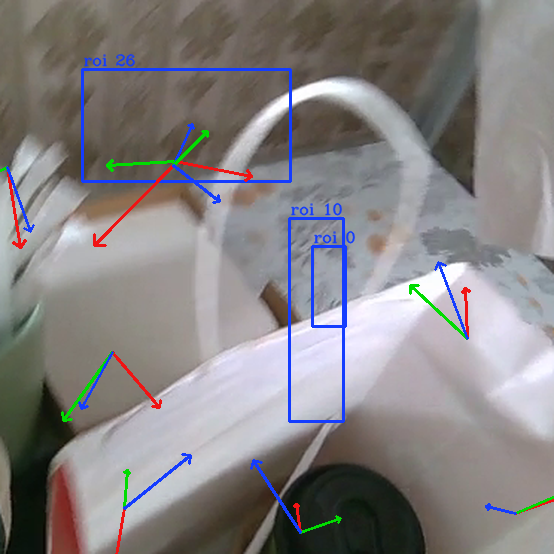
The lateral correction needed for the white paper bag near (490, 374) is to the right.
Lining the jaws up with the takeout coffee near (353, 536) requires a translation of 43 millimeters right and 188 millimeters down.
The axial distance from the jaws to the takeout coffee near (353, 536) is 163 millimeters.
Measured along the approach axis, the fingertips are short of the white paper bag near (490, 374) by 172 millimeters.
